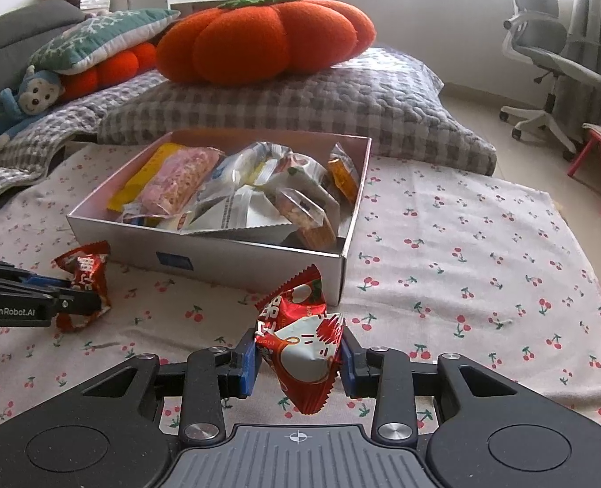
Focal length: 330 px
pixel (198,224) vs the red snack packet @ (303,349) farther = pixel (198,224)
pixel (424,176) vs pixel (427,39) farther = pixel (427,39)
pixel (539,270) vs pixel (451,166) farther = pixel (451,166)
